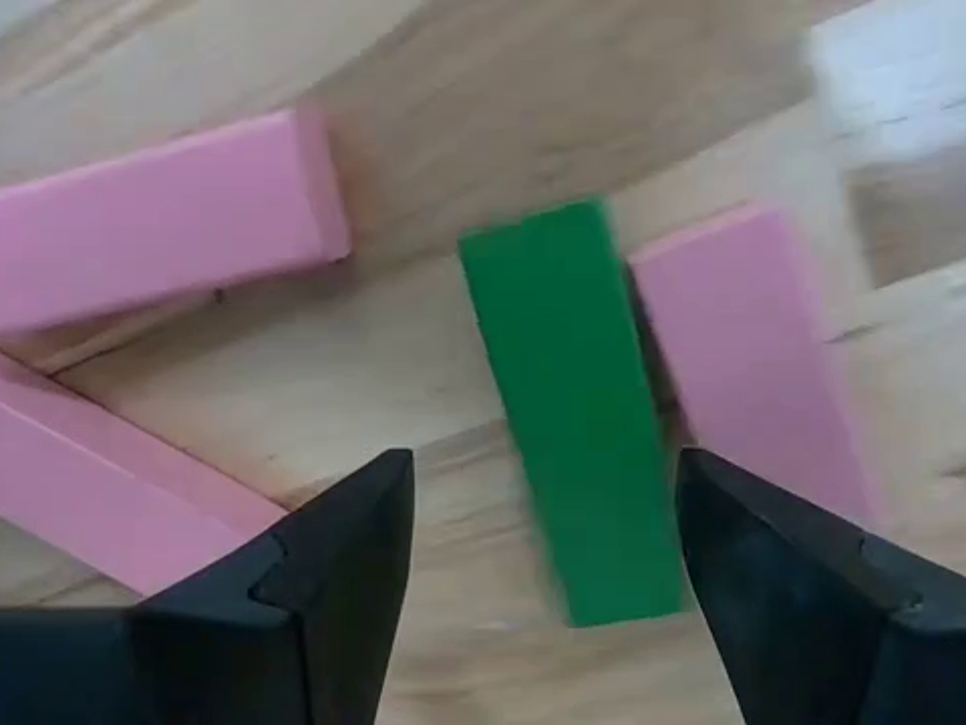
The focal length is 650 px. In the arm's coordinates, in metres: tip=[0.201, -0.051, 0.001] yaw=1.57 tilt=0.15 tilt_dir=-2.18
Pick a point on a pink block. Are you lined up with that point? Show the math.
Pink block: pixel (13, 442)
Going straight down, the gripper lands at: (555, 464)
Offset right in the picture ≈ -0.107 m
Offset up in the picture ≈ 0.000 m
Picture right, in the arm's axes = (cos(yaw), sin(yaw)) = (cos(1.57), sin(1.57)) = (0.001, 1.000)
Picture up, in the arm's axes = (-sin(yaw), cos(yaw)) = (-1.000, 0.001)
Move = offset right × picture right + offset up × picture up = -0.107 × (0.001, 1.000) + 0.000 × (-1.000, 0.001) = (0.000, -0.107) m
Goal = tip + move = (0.201, -0.051) + (0.000, -0.107) = (0.201, -0.158) m
Distance to move = √(0.000² + (-0.107)²) = 0.107 m
Lined up (within 0.02 m)? 0.107 ≥ 0.02, so no
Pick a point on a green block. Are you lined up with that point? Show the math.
Green block: pixel (540, 262)
Going straight down, the gripper lands at: (555, 464)
Offset right in the picture ≈ -0.003 m
Offset up in the picture ≈ 0.036 m
Picture right, in the arm's axes = (cos(yaw), sin(yaw)) = (cos(1.57), sin(1.57)) = (0.001, 1.000)
Picture up, in the arm's axes = (-sin(yaw), cos(yaw)) = (-1.000, 0.001)
Move = offset right × picture right + offset up × picture up = -0.003 × (0.001, 1.000) + 0.036 × (-1.000, 0.001) = (-0.036, -0.003) m
Goal = tip + move = (0.201, -0.051) + (-0.036, -0.003) = (0.165, -0.054) m
Distance to move = √((-0.036)² + (-0.003)²) = 0.036 m
Lined up (within 0.02 m)? 0.036 ≥ 0.02, so no
